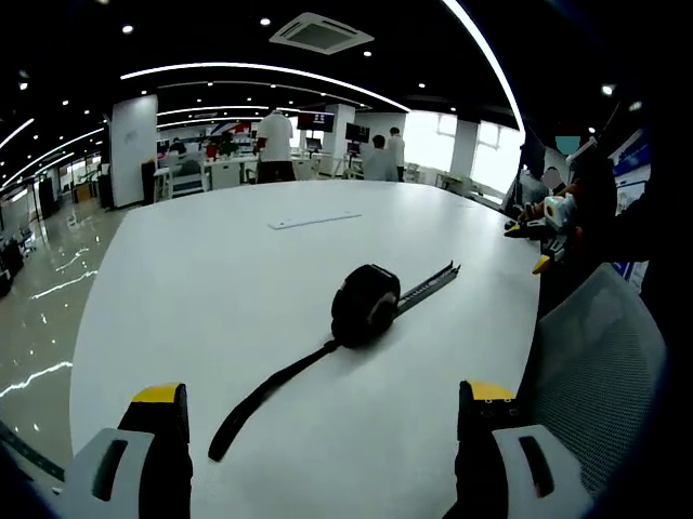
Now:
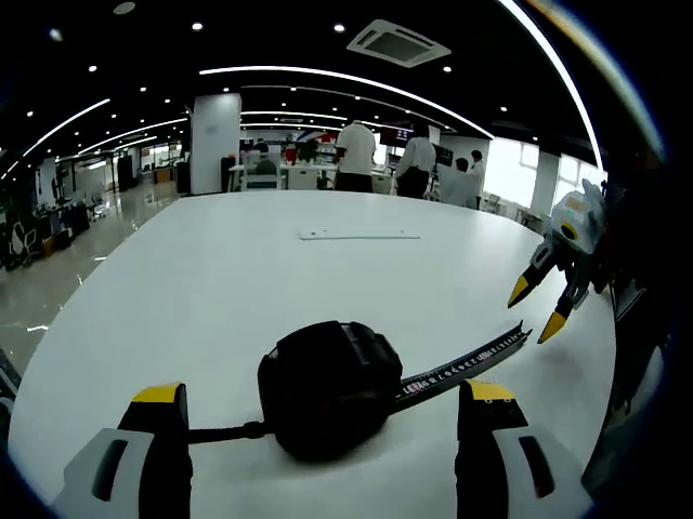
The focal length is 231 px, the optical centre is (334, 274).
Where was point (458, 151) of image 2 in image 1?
[374, 127]
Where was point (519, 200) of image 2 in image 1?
[438, 166]
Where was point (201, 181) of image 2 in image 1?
[124, 191]
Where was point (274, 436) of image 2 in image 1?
[342, 346]
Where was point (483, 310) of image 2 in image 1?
[423, 259]
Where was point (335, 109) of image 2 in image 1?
[249, 99]
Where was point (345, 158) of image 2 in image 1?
[266, 147]
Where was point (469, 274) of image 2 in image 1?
[406, 237]
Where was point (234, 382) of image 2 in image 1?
[299, 327]
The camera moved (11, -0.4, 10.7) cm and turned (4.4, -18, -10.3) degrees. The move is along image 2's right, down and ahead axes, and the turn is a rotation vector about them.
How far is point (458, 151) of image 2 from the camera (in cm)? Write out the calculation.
In image 1: (374, 127)
Lens distortion: too large to triangulate
Depth by eye ≈ 535.9 cm
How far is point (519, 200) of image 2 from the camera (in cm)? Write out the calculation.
In image 1: (438, 166)
Lens distortion: too large to triangulate
Depth by eye ≈ 381.3 cm
